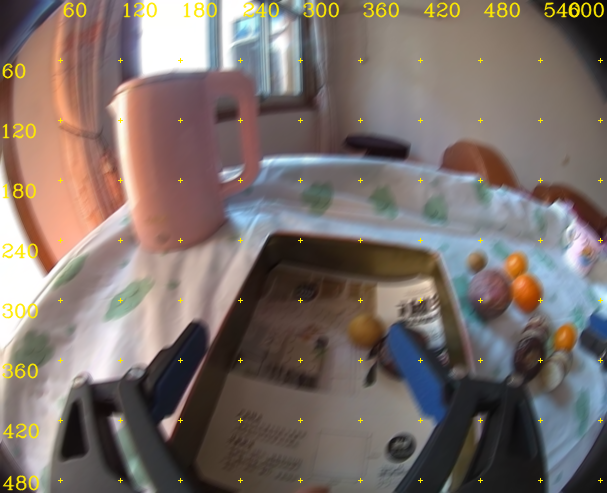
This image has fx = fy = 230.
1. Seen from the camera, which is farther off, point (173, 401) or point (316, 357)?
Point (316, 357).
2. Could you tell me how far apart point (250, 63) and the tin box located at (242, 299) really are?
Roughly 1.758 m.
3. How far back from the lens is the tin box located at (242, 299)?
Roughly 0.156 m.
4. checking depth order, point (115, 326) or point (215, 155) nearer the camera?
Point (115, 326).
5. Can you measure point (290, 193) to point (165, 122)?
Roughly 0.197 m.
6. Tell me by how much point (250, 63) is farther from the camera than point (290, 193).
Roughly 0.850 m.
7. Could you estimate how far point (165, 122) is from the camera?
Roughly 0.186 m.
